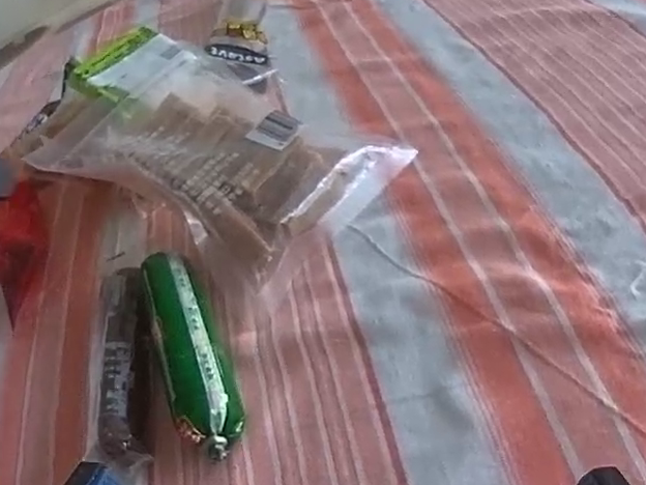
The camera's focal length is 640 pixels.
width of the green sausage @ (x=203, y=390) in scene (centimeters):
2.3
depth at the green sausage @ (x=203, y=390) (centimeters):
19.7
